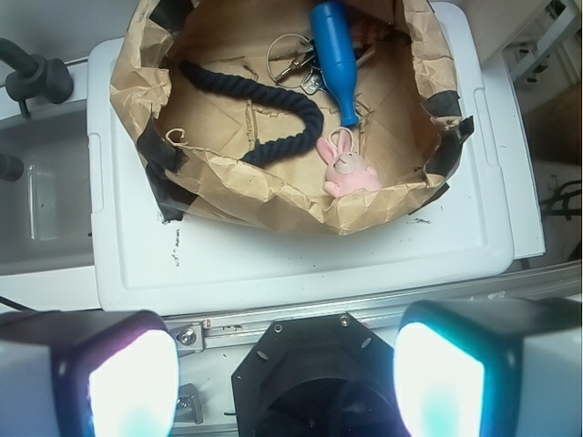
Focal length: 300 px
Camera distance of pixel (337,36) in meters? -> I'd say 0.277 meters.
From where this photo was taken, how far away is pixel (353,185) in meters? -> That's 0.272 meters.
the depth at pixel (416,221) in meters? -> Maybe 0.302 meters.
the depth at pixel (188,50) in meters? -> Pixel (188,50) sits about 0.309 meters away.
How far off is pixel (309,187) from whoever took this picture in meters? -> That's 0.297 meters.
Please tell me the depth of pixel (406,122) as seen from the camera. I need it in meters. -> It's about 0.288 meters away.
